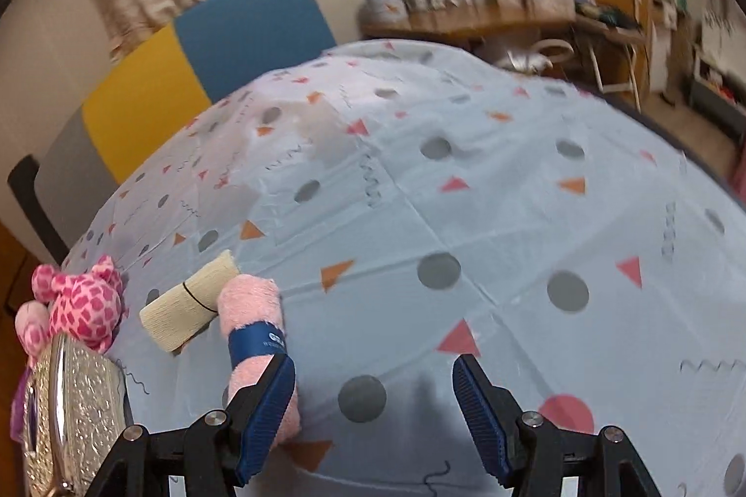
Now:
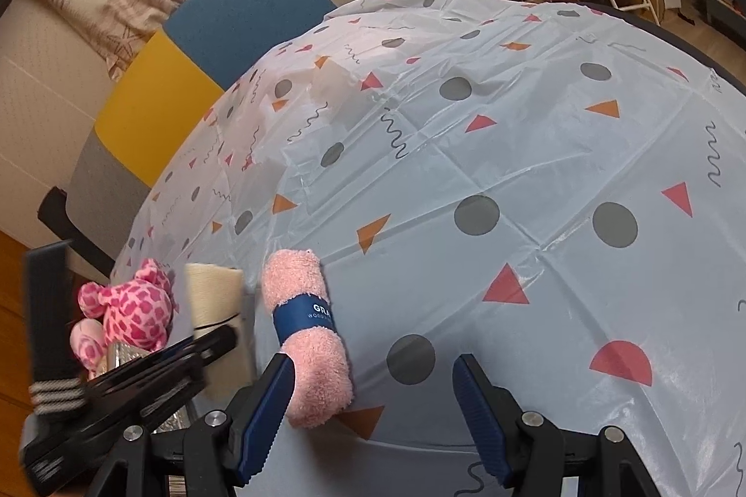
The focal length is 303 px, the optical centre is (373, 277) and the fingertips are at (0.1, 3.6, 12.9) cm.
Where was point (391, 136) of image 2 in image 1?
[367, 184]
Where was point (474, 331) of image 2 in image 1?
[426, 377]
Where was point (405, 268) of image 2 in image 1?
[364, 312]
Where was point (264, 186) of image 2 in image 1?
[234, 209]
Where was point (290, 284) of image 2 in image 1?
[249, 310]
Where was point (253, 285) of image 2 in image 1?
[209, 305]
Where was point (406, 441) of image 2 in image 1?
[353, 476]
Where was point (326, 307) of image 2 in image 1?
[281, 337]
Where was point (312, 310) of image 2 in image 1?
[267, 339]
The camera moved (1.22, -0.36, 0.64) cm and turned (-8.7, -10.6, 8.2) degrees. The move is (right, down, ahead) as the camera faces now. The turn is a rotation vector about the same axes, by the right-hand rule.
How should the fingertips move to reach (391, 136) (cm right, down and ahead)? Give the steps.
In image 1: (367, 184)
Lens distortion: too large to triangulate
Depth ≈ 24.7 cm
Right of the camera ≈ 1.6 cm
Down from the camera ≈ -12.5 cm
Offset = (right, down, depth) - fingertips = (1.6, -12.5, 24.7) - (0.1, 3.6, 12.9) = (1.5, -16.1, 11.8) cm
Would the fingertips close on that exact spot? no
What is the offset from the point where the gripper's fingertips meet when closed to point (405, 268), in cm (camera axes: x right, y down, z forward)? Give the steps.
In image 1: (364, 312)
Lens distortion: small
Corrected for the turn = (364, 312) rotated by (8.7, 10.6, -8.2) degrees = (422, 263)
Parallax in x = 422 - 405 = 17 px
Pixels from centre = 422 - 373 = 49 px
Depth = (focal length × move right - pixels from centre × move ahead) / parallax = (303 × 1.22 - 49 × 0.64) / 17 = (369.66 - 31.36) / 17 = 338.3 / 17 = 19.9 cm
Right of the camera = (x - centre x) × depth / focal length = (405 - 373) × 19.9 / 303 = 2.1 cm
Down from the camera = (y - centre y) × depth / focal length = (268 - 277) × 19.9 / 303 = -0.6 cm
Offset = (right, down, depth) - fingertips = (2.1, -0.6, 19.9) - (0.1, 3.6, 12.9) = (2.0, -4.2, 7.0) cm
Would the fingertips close on that exact spot? no
